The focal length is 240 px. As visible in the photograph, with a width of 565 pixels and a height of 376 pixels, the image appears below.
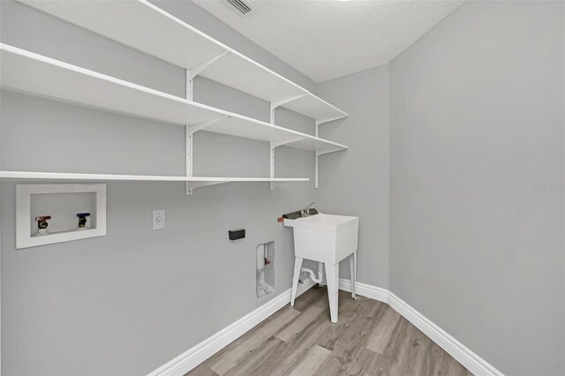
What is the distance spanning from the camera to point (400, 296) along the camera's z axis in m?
2.18

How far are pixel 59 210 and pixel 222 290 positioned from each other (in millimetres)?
1079

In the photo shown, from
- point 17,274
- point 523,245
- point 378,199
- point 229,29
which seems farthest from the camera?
point 378,199

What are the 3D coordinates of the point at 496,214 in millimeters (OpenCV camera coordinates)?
(1239, 156, 1396)

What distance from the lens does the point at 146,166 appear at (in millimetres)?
1306

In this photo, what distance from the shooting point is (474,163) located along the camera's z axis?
152 cm

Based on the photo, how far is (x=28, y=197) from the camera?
945 mm

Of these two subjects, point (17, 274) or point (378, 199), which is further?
point (378, 199)

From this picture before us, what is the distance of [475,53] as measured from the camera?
1.50 m

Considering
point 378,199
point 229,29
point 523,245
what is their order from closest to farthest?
point 523,245 → point 229,29 → point 378,199

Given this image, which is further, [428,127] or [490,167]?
[428,127]

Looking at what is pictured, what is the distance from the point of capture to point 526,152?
1.25 metres

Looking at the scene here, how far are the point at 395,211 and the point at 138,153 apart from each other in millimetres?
2107

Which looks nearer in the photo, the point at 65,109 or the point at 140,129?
the point at 65,109

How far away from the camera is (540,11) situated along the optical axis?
1170mm

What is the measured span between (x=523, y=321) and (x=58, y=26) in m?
2.62

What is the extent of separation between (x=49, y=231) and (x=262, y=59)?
1.81m

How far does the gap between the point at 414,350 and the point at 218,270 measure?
4.88 feet

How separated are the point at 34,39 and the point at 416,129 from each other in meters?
2.34

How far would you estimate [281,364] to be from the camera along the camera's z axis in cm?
156

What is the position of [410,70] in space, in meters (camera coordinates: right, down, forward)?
(1.08, -1.00, 2.04)

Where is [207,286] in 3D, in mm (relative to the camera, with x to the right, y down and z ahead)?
(-507, 661, 1621)

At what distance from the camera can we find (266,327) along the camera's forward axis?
194 cm
